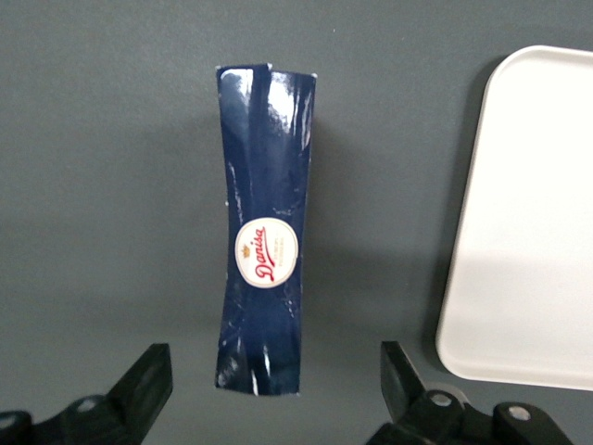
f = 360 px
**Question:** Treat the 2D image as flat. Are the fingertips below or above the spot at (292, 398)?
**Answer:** above

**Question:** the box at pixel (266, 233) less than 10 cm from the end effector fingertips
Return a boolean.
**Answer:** true

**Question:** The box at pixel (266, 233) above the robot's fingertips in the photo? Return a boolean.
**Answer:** true

